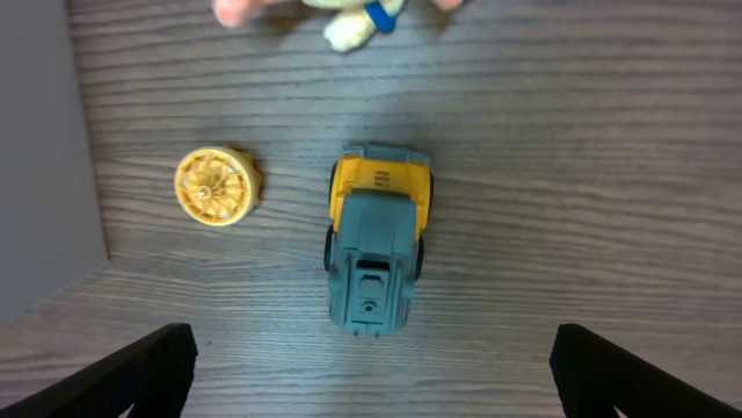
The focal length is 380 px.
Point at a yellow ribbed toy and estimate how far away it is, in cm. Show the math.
Pixel: (217, 175)
Edges: (176, 172), (256, 199)
Apparent span = √((256 - 176)² + (199 - 172)²) = 84 px
Actual span ≈ 5.3 cm
Depth = focal length · actual span / apparent span = 380 · 5.3 / 84 = 24.0 cm
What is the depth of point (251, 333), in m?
0.295
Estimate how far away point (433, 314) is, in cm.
28.2
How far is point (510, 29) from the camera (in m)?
0.227
